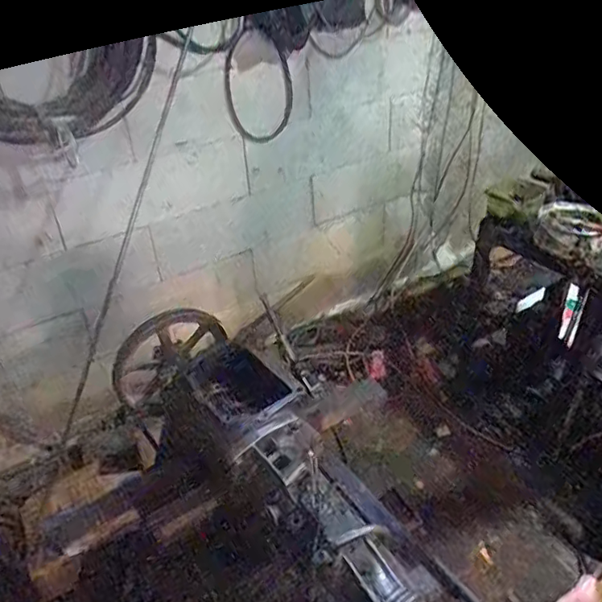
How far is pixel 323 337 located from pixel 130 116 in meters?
1.087

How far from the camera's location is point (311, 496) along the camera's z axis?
759 mm

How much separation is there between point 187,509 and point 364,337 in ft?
4.167

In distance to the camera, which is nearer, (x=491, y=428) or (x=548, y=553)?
(x=548, y=553)

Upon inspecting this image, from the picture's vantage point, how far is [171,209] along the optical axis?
1.502 m

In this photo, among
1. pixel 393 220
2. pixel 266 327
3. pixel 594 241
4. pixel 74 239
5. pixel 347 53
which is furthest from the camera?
pixel 393 220

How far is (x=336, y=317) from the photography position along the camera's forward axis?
212.7cm

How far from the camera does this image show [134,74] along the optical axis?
4.163 feet

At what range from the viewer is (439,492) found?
1675 millimetres

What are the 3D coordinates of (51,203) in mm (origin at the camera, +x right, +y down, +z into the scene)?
(-602, -236, 1354)

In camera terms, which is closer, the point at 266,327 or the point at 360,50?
the point at 360,50

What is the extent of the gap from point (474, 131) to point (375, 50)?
1.632 ft

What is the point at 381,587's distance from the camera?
0.676 metres

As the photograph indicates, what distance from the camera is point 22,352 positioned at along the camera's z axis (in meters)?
1.512

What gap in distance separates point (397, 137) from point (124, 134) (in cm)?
102.5

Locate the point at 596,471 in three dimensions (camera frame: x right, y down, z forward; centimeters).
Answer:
(79.8, 45.9, 151.2)

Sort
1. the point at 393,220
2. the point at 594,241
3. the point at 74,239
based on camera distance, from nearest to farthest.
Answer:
the point at 594,241 < the point at 74,239 < the point at 393,220

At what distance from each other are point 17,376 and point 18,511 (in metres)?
0.423

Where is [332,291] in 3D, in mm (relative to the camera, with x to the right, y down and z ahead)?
(120, -35, 2107)

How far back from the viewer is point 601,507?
4.860 feet

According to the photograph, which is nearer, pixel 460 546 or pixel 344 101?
pixel 460 546

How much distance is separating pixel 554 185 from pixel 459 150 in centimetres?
66.0

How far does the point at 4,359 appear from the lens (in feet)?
4.866
